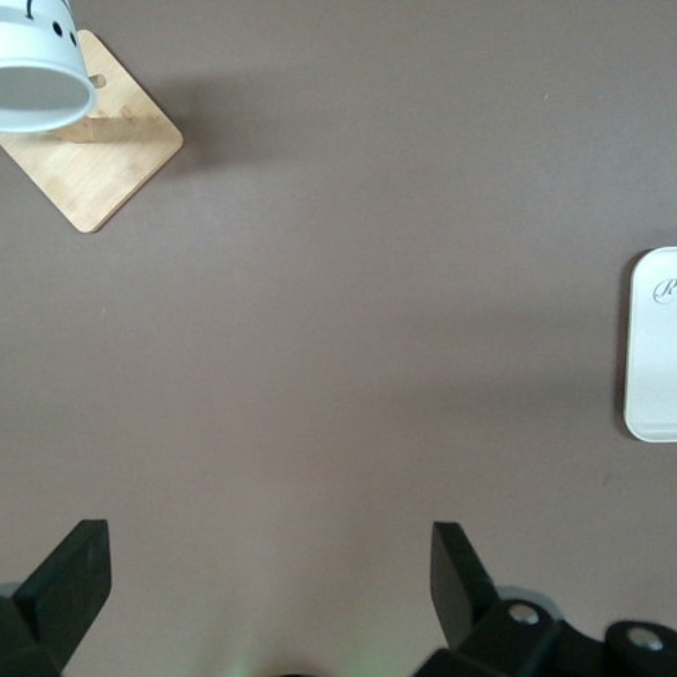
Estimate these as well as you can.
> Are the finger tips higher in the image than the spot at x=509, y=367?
No.
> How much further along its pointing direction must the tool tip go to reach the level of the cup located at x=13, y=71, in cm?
About 18.3 centimetres, forward only.
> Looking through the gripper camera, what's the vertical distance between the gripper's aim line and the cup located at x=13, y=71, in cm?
Move 21.3 centimetres up.
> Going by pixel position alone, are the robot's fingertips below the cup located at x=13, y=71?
Yes.
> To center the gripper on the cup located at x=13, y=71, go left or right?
left
